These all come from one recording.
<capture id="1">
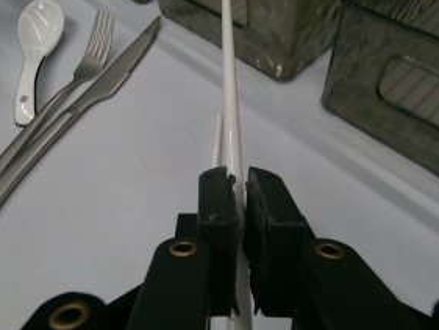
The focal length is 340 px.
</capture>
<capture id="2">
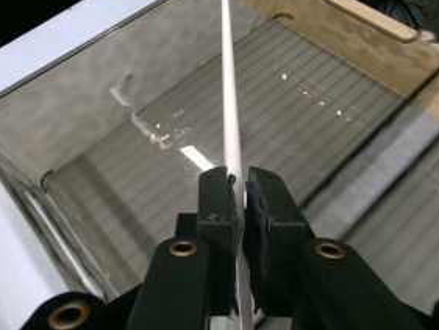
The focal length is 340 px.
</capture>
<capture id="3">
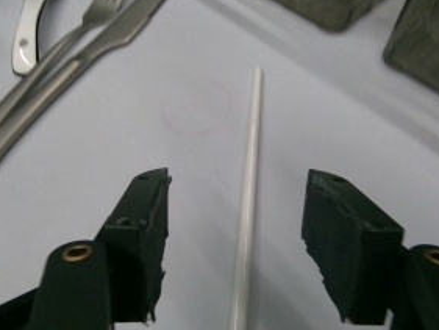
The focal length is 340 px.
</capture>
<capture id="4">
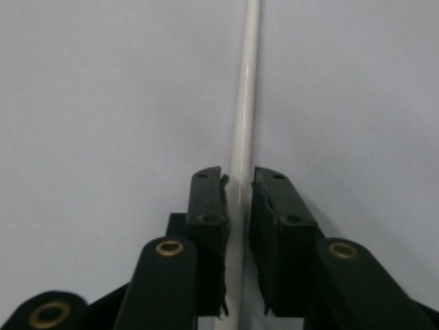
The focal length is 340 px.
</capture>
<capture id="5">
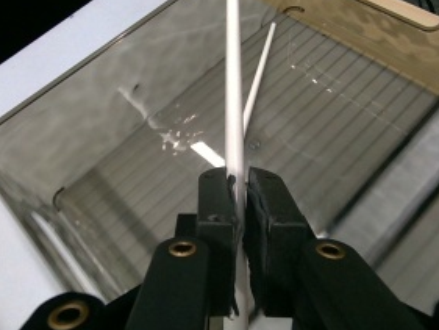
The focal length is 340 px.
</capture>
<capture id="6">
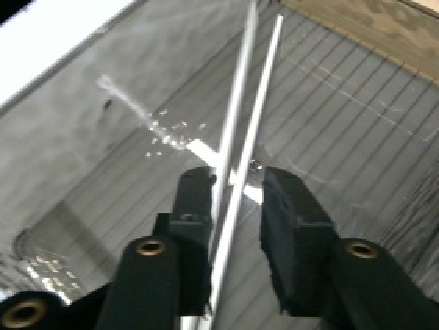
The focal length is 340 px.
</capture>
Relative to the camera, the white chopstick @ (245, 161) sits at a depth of 20.0 cm.
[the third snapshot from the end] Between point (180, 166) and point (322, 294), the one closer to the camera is point (322, 294).
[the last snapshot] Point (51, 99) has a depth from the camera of 15.1 cm.
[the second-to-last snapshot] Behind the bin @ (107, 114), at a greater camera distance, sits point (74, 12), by 10.6 cm.
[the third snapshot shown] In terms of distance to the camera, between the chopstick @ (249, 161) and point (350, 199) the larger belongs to the chopstick @ (249, 161).
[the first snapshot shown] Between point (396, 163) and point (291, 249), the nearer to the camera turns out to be point (291, 249).
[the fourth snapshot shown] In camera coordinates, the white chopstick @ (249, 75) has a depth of 13.1 cm.
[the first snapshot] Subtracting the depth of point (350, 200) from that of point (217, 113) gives 4.5 cm.
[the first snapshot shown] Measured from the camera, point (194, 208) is 19.9 cm away.
